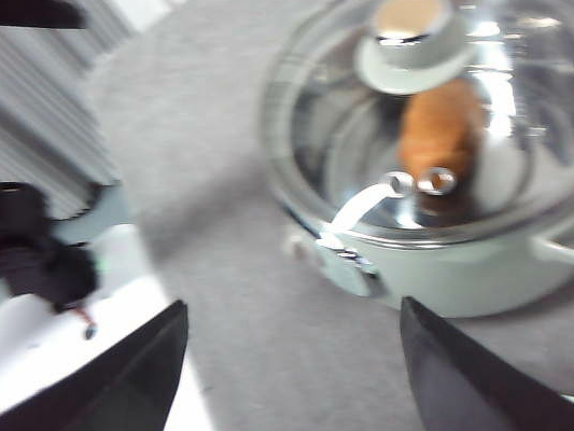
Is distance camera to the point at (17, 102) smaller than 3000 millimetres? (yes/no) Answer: yes
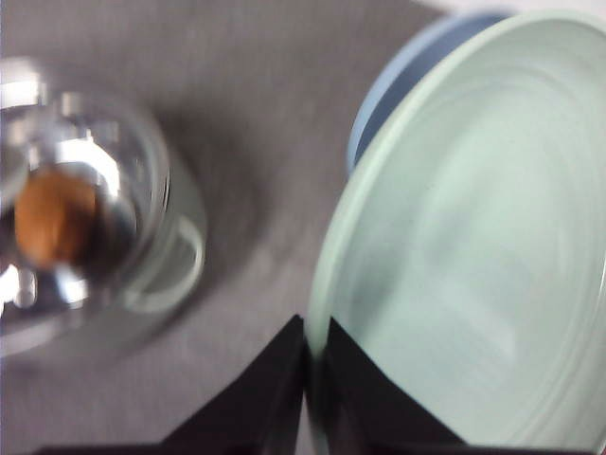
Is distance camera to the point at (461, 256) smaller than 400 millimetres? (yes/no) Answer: yes
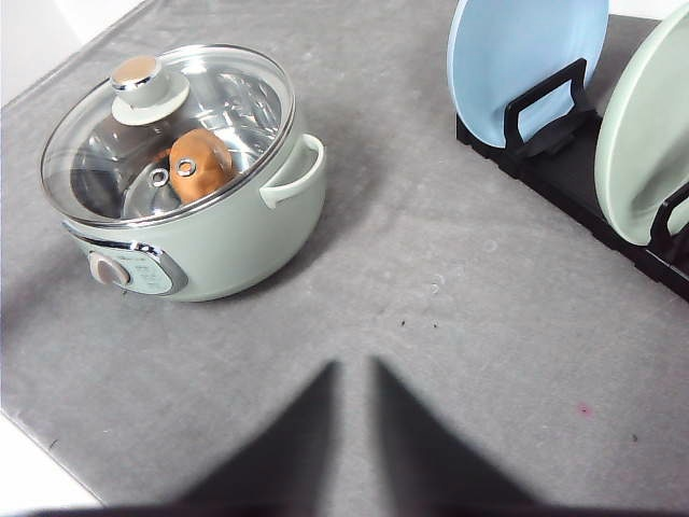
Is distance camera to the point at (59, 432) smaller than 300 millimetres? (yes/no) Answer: no
